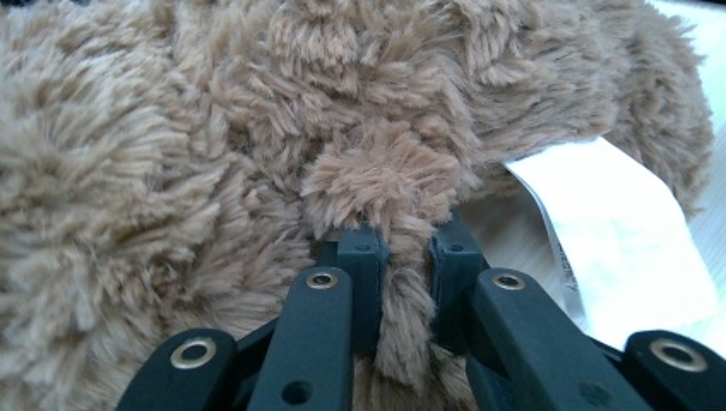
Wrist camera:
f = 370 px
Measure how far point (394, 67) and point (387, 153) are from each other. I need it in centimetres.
2.2
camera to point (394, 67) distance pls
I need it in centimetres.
9.5
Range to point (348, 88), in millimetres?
94
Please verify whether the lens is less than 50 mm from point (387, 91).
no
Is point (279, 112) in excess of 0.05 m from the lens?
yes
